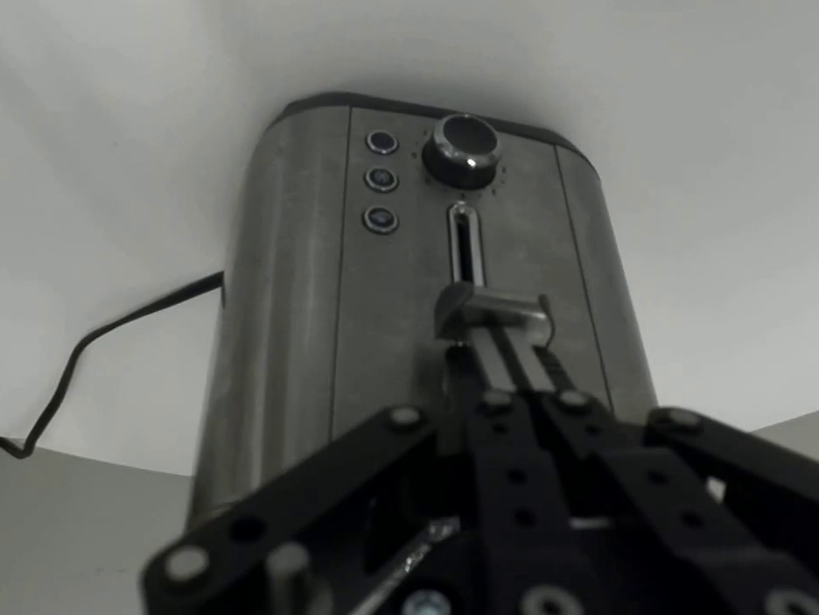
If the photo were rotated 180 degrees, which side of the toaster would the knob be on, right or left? left
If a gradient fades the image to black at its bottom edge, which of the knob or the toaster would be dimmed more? the toaster
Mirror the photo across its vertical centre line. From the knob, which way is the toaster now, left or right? right
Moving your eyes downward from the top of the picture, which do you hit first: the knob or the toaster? the knob
